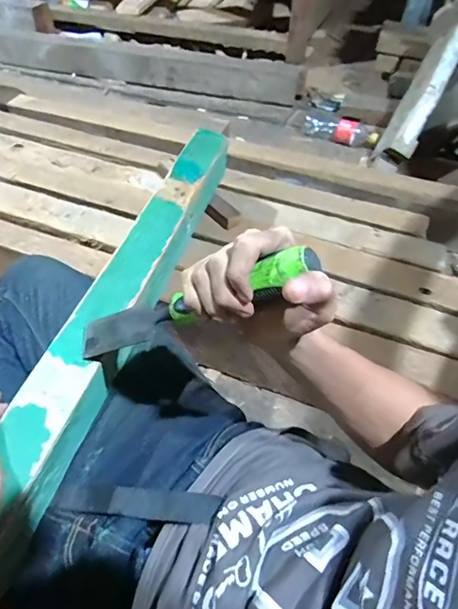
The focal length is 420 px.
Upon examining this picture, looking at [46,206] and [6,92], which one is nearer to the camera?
[46,206]

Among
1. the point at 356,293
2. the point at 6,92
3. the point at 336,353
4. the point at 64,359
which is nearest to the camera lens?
the point at 336,353

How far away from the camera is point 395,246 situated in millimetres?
731

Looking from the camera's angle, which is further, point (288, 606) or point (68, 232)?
point (68, 232)

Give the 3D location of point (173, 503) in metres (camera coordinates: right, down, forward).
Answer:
(-0.050, 0.176, 0.387)

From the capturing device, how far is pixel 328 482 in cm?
42.5

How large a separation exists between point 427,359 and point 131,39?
191.1cm

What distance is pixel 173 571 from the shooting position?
1.201 feet

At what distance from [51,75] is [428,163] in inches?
55.99

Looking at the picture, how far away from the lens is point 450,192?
2.784ft

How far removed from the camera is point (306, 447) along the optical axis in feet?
1.543

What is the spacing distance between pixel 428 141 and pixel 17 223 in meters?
1.001

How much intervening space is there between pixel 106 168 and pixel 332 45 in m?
1.478

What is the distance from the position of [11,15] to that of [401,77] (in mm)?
1528

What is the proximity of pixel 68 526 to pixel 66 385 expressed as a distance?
0.138 meters

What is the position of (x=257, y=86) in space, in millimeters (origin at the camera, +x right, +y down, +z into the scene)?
(96, -742, 1372)

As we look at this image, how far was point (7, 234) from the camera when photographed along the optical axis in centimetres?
73.9

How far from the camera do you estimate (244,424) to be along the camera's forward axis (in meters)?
0.505

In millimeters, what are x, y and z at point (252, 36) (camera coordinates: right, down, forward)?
(93, -1076, 1606)

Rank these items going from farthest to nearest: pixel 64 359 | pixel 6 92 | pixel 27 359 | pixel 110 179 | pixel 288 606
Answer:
pixel 6 92 → pixel 110 179 → pixel 27 359 → pixel 64 359 → pixel 288 606

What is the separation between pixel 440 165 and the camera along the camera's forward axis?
3.758ft

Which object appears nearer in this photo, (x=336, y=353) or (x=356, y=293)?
(x=336, y=353)

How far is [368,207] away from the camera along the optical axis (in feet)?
2.582
